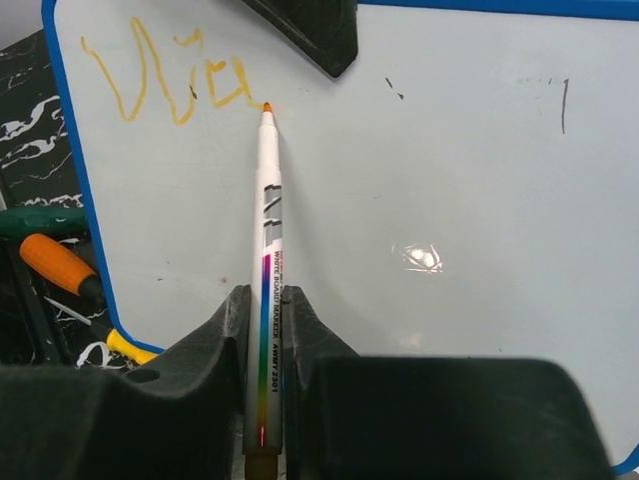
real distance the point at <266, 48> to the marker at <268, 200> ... 2.5 inches
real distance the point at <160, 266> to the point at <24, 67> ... 13.9 inches
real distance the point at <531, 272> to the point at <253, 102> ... 5.2 inches
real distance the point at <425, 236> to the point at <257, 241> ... 3.2 inches
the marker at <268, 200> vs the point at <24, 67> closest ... the marker at <268, 200>
